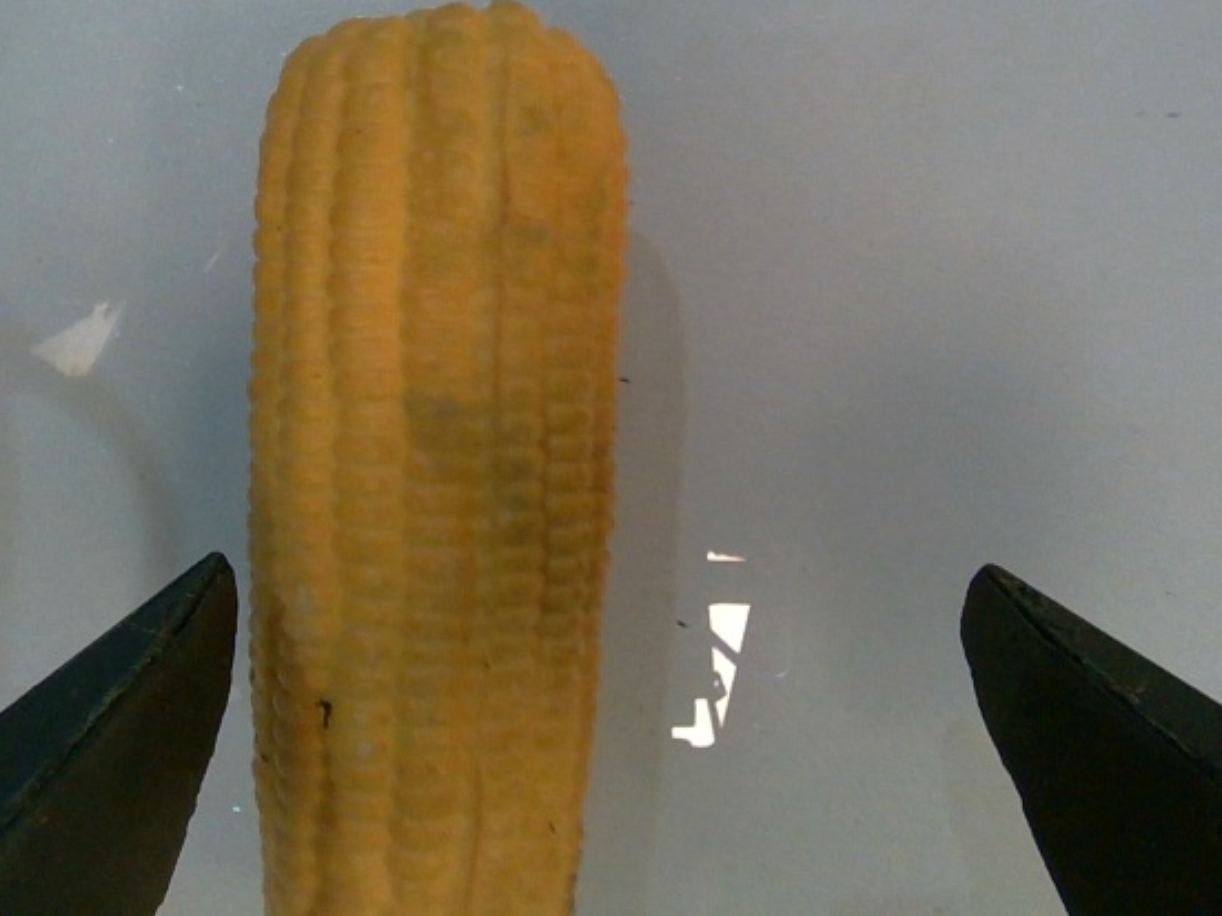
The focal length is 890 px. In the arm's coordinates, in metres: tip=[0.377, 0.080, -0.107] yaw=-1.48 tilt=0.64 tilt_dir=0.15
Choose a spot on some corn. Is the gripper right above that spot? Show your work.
Corn: at (438, 473)
Where the gripper would land: (593, 585)
Error right in the image: about -0.018 m
Error up in the image: about 0.014 m
Image right, in the arm's axes = (cos(yaw), sin(yaw)) = (cos(-1.48), sin(-1.48)) = (0.091, -0.996)
Image up, in the arm's axes = (-sin(yaw), cos(yaw)) = (0.996, 0.091)
Move = error right * image right + error up * image up = -0.018 * (0.091, -0.996) + 0.014 * (0.996, 0.091) = (0.012, 0.019) m
New position = tip + move = (0.377, 0.080) + (0.012, 0.019) = (0.389, 0.099) m
Length of the move = sqrt(0.012^2 + 0.019^2) = 0.022 m
Lined up (within 0.02 m)? 0.022 >= 0.02, so no
